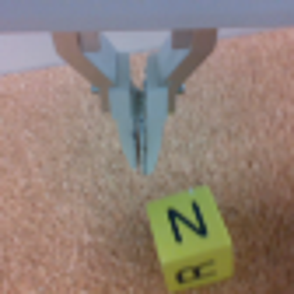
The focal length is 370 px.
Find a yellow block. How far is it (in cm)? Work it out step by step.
Pixel: (194, 243)
Edges: (160, 246), (224, 230)
Size in the image = √((224 - 160)² + (246 - 230)²) = 66 px
Physical size ≈ 3.1 cm
Distance from the camera = focal length · physical size / size in the image = 370 · 3.1 / 66 = 17.4 cm
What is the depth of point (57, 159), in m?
0.268
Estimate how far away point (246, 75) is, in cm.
29.7
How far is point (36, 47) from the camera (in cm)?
34.1
